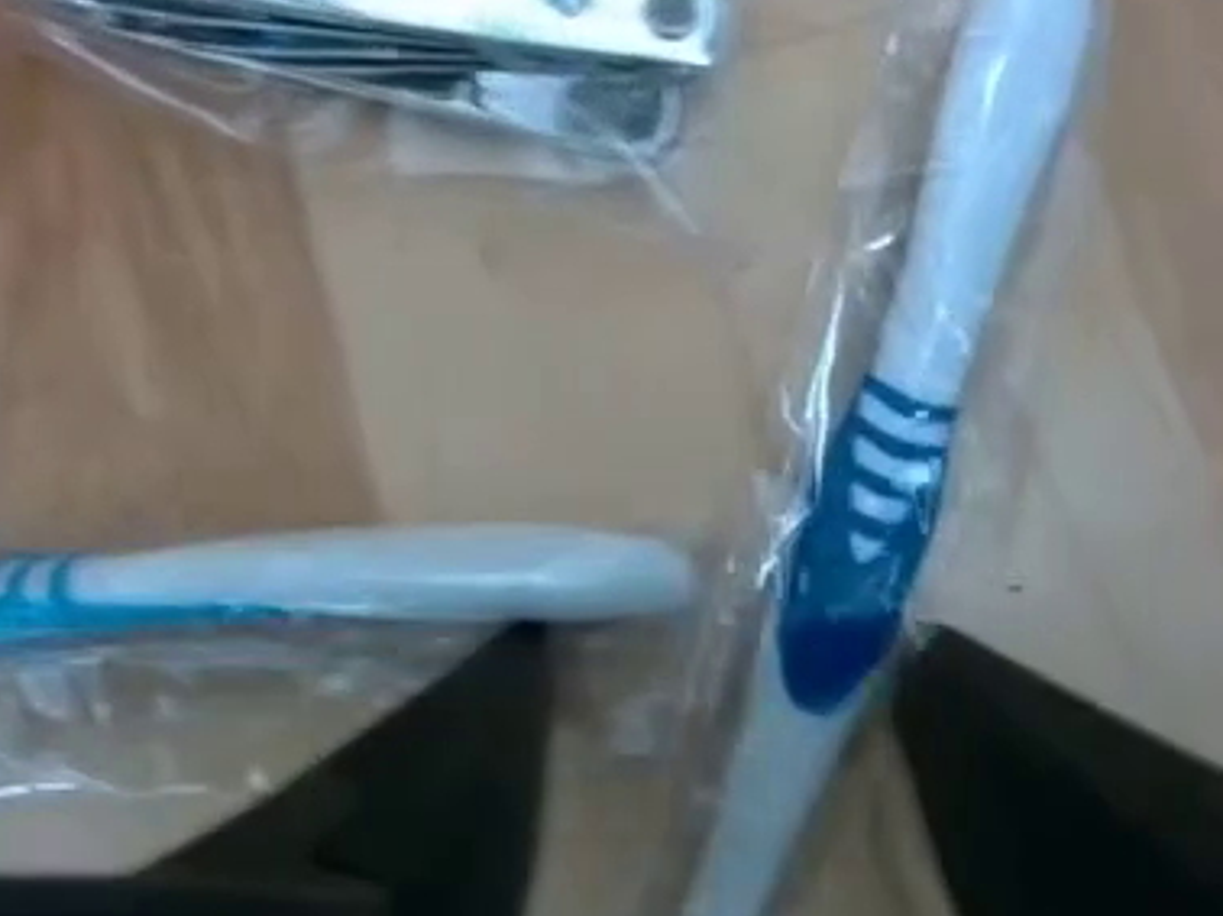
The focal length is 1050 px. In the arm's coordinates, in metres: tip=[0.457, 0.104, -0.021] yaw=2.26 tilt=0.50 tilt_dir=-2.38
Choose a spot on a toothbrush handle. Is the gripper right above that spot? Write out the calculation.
Toothbrush handle: pixel (800, 661)
Where the gripper would land: (731, 663)
Gap right in the image ≈ 0.004 m
Gap up in the image ≈ 0.000 m
Image right, in the arm's axes = (cos(yaw), sin(yaw)) = (cos(2.26), sin(2.26)) = (-0.636, 0.772)
Image up, in the arm's axes = (-sin(yaw), cos(yaw)) = (-0.772, -0.636)
Move = gap right × image right + gap up × image up = 0.004 × (-0.636, 0.772) + 0.000 × (-0.772, -0.636) = (-0.003, 0.003) m
Goal = tip + move = (0.457, 0.104) + (-0.003, 0.003) = (0.454, 0.107) m
Distance to move = √((-0.003)² + 0.003²) = 0.004 m
Lined up (within 0.02 m)? 0.004 < 0.02, so yes
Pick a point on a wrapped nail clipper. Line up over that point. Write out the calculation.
Wrapped nail clipper: pixel (406, 17)
Where the gripper would land: (731, 663)
Gap right in the image ≈ -0.030 m
Gap up in the image ≈ 0.058 m
Image right, in the arm's axes = (cos(yaw), sin(yaw)) = (cos(2.26), sin(2.26)) = (-0.636, 0.772)
Image up, in the arm's axes = (-sin(yaw), cos(yaw)) = (-0.772, -0.636)
Move = gap right × image right + gap up × image up = -0.030 × (-0.636, 0.772) + 0.058 × (-0.772, -0.636) = (-0.026, -0.060) m
Goal = tip + move = (0.457, 0.104) + (-0.026, -0.060) = (0.431, 0.044) m
Distance to move = √((-0.026)² + (-0.060)²) = 0.065 m
Already lined up (within 0.02 m)? 0.065 ≥ 0.02, so no
